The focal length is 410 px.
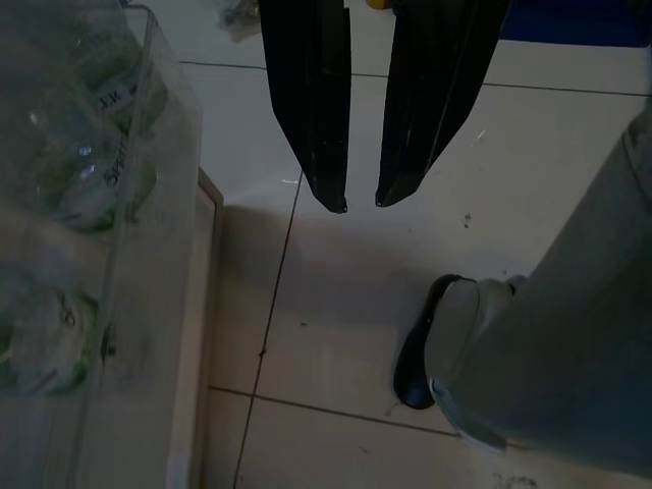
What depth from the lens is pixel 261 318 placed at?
59.4 centimetres

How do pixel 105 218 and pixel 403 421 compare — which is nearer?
pixel 105 218

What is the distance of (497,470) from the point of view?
52.8 centimetres

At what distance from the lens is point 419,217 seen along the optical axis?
0.616m

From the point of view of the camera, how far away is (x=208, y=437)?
1.850 ft

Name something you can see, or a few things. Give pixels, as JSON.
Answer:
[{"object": "door shelf", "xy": [153, 306]}]

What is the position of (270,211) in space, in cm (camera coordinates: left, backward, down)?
(8.7, -63.1, -6.2)

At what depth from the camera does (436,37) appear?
0.217 ft

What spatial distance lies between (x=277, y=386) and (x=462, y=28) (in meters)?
0.564

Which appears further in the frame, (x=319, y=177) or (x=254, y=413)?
(x=254, y=413)

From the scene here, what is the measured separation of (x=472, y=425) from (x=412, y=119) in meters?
0.258

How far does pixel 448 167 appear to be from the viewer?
63.3 cm

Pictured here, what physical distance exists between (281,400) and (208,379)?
0.109 meters

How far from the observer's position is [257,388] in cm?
57.4

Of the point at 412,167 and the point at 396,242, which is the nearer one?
the point at 412,167

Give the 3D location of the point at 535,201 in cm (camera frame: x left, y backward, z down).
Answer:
(-31.0, -59.5, -7.5)

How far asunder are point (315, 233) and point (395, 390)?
0.840ft

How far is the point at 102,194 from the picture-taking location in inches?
7.74
